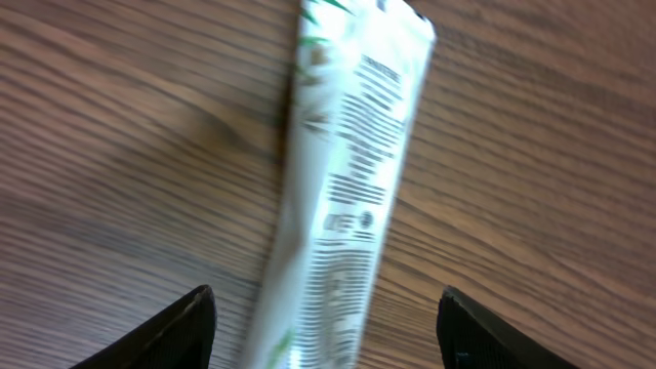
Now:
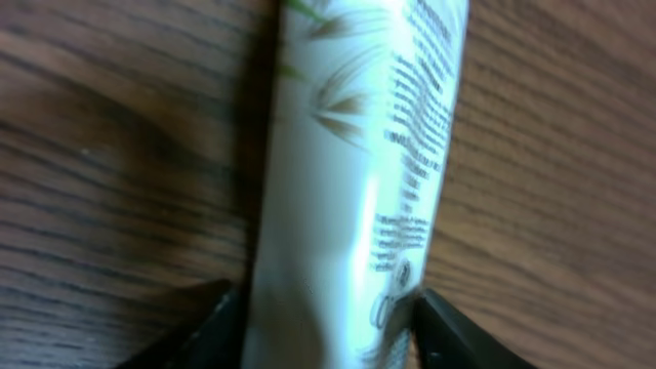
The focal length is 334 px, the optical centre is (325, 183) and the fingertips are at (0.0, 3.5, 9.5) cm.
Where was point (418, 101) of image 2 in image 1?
[365, 116]
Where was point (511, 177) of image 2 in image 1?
[474, 171]
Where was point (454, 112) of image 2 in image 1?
[411, 123]
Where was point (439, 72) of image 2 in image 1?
[387, 99]
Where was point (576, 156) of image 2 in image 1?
[538, 158]
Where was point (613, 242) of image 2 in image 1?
[578, 231]
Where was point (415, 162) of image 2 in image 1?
[366, 150]
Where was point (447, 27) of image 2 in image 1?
[398, 72]
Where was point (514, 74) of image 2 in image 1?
[475, 95]
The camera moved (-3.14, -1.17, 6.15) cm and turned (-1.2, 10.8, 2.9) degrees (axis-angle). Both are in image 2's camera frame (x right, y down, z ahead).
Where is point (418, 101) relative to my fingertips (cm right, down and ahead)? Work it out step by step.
Match in image 1: (365, 116)
Lens distortion: small
With the camera's turn undone = (365, 116) rotated by (1.2, -10.8, -2.9) degrees = (298, 109)
Parallax in x = 298 - 418 = -120 px
Pixels from centre = 298 - 325 = -27 px
Depth = (focal length · move right - pixels from centre · move ahead) / parallax = (334 · (-3.14) - (-27) · 6.15) / (-120) = (-1048.76 - (-166.05)) / (-120) = -882.71 / (-120) = 7.4 cm
Right of the camera = (x - centre x) · depth / focal length = (418 - 325) · 7.4 / 334 = 2.1 cm
Down from the camera = (y - centre y) · depth / focal length = (101 - 183) · 7.4 / 334 = -1.8 cm
Offset = (right, down, depth) - fingertips = (2.1, -1.8, 7.4) - (0.0, 3.5, 9.5) = (2.1, -5.3, -2.1) cm
Between the fingers? no
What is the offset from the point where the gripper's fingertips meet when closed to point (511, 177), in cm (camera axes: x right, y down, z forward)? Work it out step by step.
Match in image 1: (474, 171)
Lens distortion: small
With the camera's turn undone = (474, 171) rotated by (1.2, -10.8, -2.9) degrees = (403, 159)
Parallax in x = 403 - 511 = -108 px
Pixels from centre = 403 - 325 = 78 px
Depth = (focal length · move right - pixels from centre · move ahead) / parallax = (334 · (-3.14) - 78 · 6.15) / (-108) = (-1048.76 - 479.7) / (-108) = -1528.46 / (-108) = 14.2 cm
Right of the camera = (x - centre x) · depth / focal length = (511 - 325) · 14.2 / 334 = 7.9 cm
Down from the camera = (y - centre y) · depth / focal length = (177 - 183) · 14.2 / 334 = -0.3 cm
Offset = (right, down, depth) - fingertips = (7.9, -0.3, 14.2) - (0.0, 3.5, 9.5) = (7.9, -3.8, 4.7) cm
Between the fingers? no
